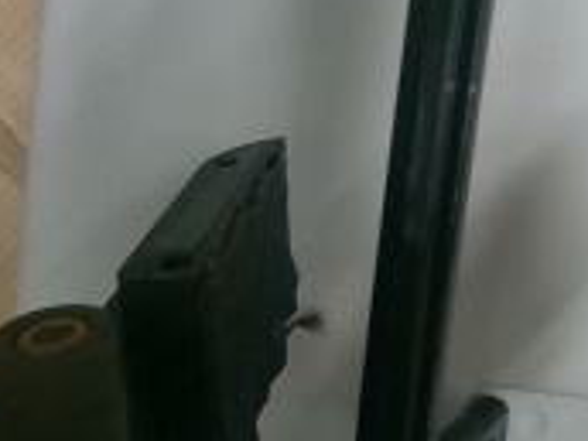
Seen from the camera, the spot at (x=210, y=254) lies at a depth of 7.9 centimeters.
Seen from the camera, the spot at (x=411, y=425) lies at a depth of 9.6 centimeters.
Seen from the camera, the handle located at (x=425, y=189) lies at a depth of 8.6 centimeters.
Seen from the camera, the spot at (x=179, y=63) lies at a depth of 15.1 centimeters.
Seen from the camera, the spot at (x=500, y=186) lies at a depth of 13.9 centimeters.
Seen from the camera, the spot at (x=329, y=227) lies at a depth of 14.7 centimeters.
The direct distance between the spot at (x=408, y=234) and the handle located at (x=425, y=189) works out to 0.7 centimeters.
